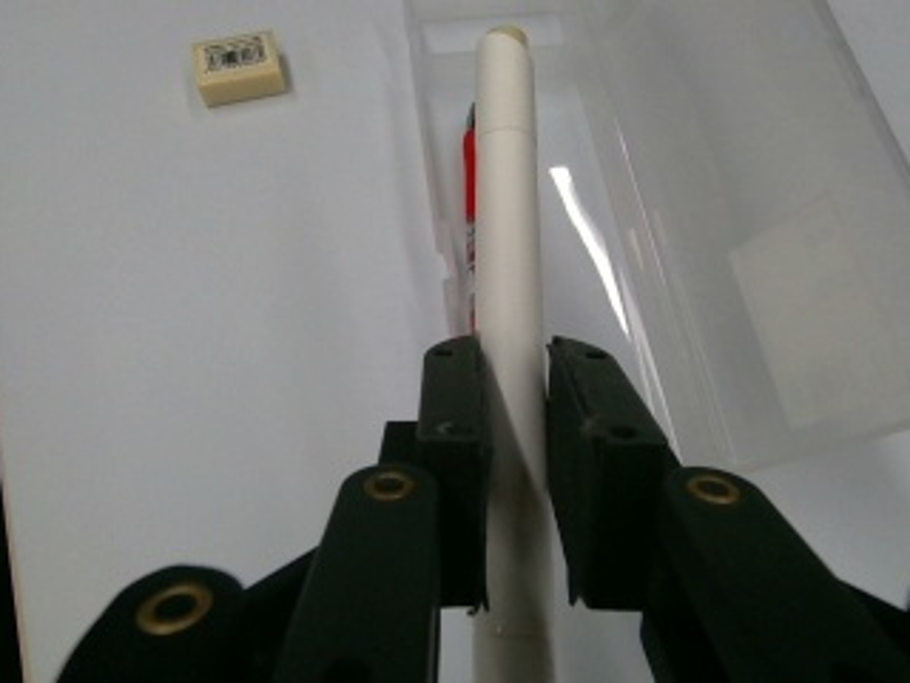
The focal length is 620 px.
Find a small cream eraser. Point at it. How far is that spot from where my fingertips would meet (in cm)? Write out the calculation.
Where the fingertips would meet: pixel (500, 377), depth ≈ 11.2 cm
Small cream eraser: pixel (237, 69), depth ≈ 23.7 cm
Ahead = object depth − fingertip depth = 23.7 − 11.2 = 12.5 cm
Right of the fingertips ≈ -9.1 cm
Down from the fingertips ≈ -11.1 cm
Distance = √(ahead² + right² + down²) = √(12.5² + (-9.1)² + (-11.1)²) = 19.0 cm
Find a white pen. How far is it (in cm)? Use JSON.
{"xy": [507, 214], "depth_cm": 9.5}
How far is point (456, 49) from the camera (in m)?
0.260
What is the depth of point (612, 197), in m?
0.234
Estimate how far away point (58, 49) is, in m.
0.254
